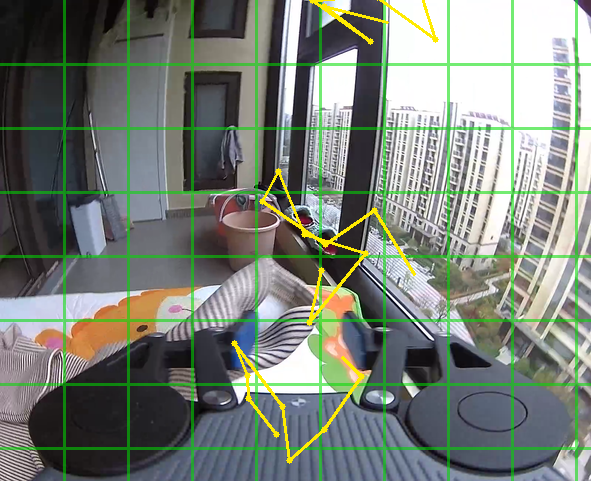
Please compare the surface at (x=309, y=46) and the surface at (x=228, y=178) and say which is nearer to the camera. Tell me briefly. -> The surface at (x=309, y=46) is nearer.
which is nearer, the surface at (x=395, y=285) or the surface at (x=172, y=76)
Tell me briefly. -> The closer one is the surface at (x=395, y=285).
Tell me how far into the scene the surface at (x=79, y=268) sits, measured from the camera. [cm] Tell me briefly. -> 129.6 cm from the camera.
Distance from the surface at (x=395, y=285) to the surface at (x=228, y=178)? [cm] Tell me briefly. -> Around 170.0 cm.
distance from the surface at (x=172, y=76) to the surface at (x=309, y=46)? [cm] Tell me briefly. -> It's about 115.6 cm.
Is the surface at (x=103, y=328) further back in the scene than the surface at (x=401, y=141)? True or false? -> False
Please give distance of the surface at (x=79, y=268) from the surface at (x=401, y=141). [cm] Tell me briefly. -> That's roughly 181.5 cm.
